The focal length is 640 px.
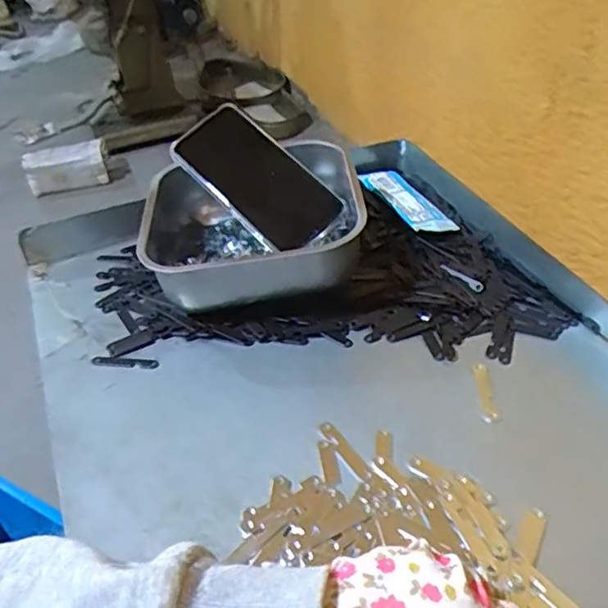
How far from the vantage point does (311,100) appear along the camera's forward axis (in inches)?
99.01

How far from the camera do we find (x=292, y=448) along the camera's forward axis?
41.2 cm

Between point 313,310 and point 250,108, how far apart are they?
7.684 ft

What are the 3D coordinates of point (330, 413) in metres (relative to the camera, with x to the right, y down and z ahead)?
(0.018, 0.074, 0.438)

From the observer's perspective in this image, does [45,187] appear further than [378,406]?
Yes

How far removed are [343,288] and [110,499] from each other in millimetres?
236

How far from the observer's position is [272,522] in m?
0.37

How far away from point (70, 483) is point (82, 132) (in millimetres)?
2209

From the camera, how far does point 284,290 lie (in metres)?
0.50

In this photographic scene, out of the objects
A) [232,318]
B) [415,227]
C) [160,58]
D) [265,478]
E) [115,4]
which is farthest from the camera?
[160,58]

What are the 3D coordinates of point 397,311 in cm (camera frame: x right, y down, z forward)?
(7.4, 0.6, 51.1)

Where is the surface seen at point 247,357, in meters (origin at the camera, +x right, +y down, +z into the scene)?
(-0.043, 0.041, 0.490)

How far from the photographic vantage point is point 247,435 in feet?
1.40

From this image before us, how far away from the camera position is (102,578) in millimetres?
242

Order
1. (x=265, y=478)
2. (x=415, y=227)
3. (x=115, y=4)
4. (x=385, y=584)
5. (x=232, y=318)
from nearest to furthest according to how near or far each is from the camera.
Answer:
1. (x=385, y=584)
2. (x=265, y=478)
3. (x=232, y=318)
4. (x=415, y=227)
5. (x=115, y=4)

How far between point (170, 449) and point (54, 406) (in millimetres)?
99

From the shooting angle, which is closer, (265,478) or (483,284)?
(265,478)

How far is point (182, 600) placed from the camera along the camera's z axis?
23.9 cm

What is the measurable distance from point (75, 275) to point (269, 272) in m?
0.21

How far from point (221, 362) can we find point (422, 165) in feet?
1.05

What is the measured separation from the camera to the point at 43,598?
0.25 metres

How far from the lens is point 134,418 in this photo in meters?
0.45

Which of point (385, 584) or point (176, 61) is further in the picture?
point (176, 61)
